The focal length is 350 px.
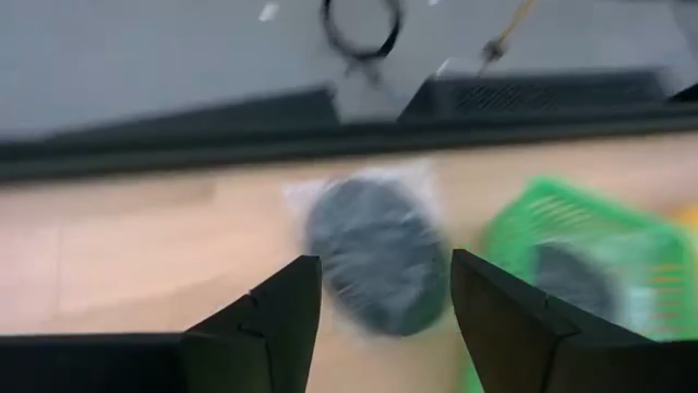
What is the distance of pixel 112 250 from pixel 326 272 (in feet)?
0.384

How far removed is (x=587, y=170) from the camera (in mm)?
280

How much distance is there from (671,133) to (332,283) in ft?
1.105

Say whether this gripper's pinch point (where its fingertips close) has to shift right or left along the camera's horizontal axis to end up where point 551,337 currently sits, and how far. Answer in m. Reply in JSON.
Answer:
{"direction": "right", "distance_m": 0.024}

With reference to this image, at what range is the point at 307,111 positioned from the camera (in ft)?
0.820

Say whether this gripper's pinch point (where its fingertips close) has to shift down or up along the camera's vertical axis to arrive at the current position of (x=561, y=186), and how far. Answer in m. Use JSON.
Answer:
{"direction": "up", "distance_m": 0.027}

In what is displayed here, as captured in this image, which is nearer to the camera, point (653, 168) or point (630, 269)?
point (630, 269)

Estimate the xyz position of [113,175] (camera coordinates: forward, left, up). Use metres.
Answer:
(0.196, 0.133, 0.014)

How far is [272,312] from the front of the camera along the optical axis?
0.219 ft

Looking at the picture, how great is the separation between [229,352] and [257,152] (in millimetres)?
173

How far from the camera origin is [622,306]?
0.617ft

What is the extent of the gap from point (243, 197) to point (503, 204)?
0.583 feet

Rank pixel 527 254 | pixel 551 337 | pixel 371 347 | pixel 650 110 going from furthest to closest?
pixel 650 110 > pixel 371 347 > pixel 527 254 > pixel 551 337

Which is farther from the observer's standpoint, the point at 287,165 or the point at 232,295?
the point at 287,165

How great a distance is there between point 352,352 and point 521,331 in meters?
0.149

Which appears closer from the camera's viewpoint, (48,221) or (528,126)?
(48,221)

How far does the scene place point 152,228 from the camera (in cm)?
19.7

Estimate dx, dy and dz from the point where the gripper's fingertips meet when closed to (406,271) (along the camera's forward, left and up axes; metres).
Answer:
(0.110, -0.024, -0.025)

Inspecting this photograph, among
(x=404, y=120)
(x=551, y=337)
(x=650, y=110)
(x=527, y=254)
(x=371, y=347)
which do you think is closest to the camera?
(x=551, y=337)

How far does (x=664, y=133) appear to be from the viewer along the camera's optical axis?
31.3cm

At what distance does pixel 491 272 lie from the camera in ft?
0.290

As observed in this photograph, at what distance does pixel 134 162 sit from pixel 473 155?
0.718 feet

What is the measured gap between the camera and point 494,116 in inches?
9.91

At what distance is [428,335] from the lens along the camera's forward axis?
8.36 inches

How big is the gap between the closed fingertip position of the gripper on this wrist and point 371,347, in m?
0.114

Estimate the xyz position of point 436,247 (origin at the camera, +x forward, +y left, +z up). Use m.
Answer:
(0.229, -0.055, -0.030)

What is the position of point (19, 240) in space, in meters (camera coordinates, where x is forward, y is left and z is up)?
(0.182, 0.173, -0.021)
